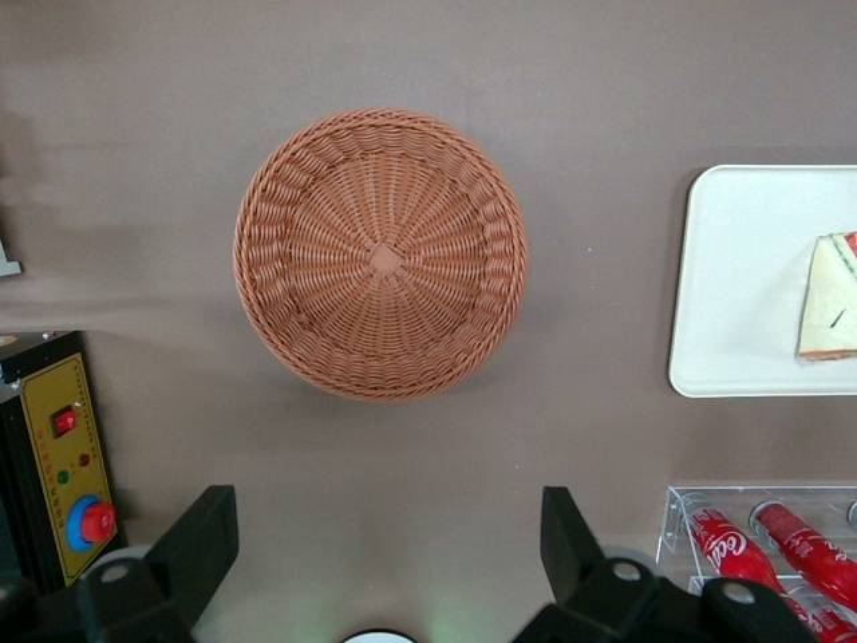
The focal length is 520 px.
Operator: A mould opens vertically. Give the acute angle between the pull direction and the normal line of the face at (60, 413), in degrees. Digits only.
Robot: 89
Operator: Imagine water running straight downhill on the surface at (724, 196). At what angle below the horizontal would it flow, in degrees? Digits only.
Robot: 1
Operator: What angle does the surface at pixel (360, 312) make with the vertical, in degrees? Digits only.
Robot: 87
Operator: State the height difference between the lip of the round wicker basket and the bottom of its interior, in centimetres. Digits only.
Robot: 4.6
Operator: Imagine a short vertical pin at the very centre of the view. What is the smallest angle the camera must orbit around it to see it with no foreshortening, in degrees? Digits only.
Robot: 77
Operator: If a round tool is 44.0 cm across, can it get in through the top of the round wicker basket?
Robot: no
